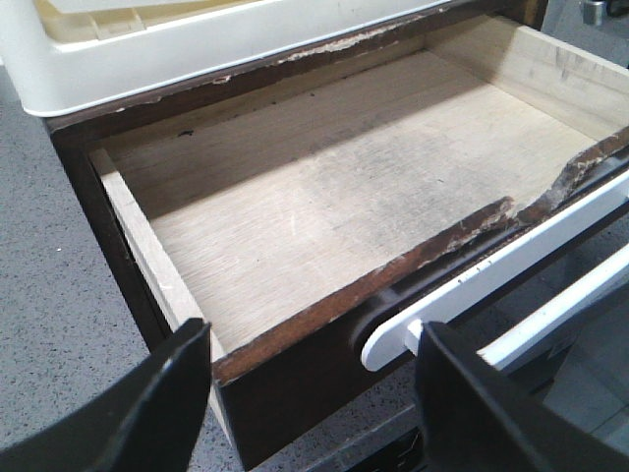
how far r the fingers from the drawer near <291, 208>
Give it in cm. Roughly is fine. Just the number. 19
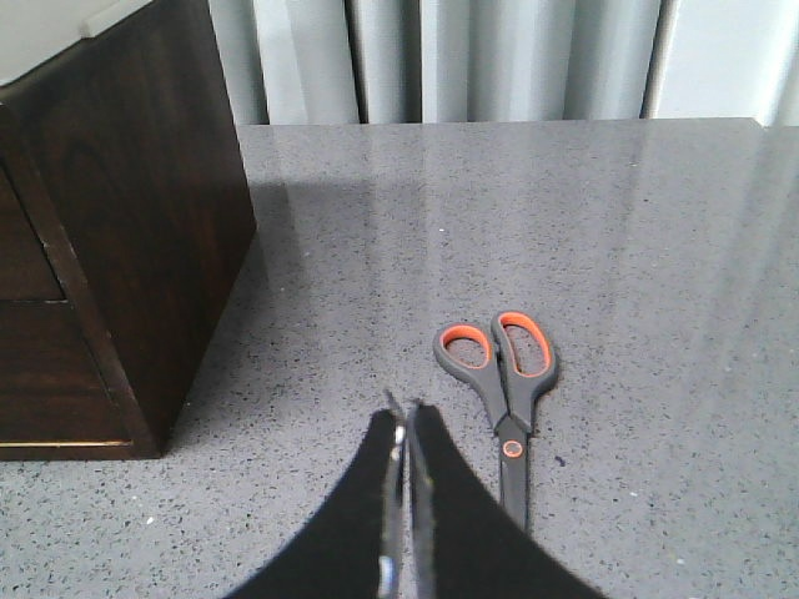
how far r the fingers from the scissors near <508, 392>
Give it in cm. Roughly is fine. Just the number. 26
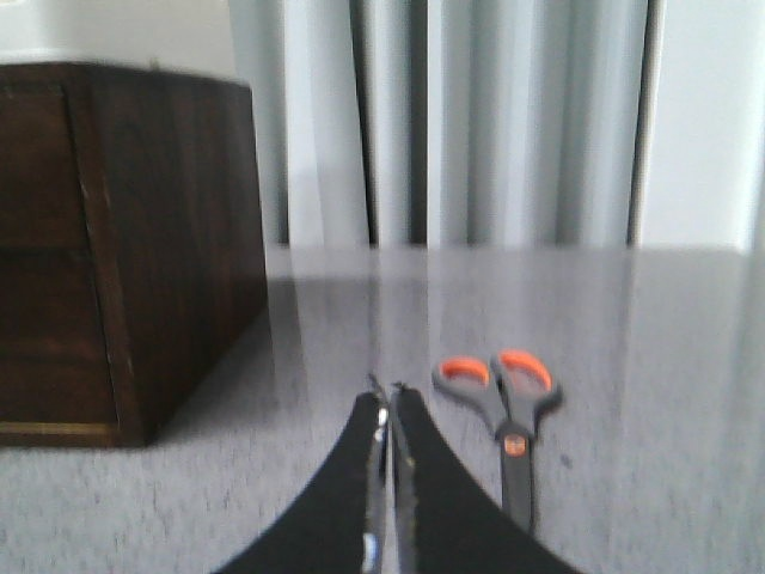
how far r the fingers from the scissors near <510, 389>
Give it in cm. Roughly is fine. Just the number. 26
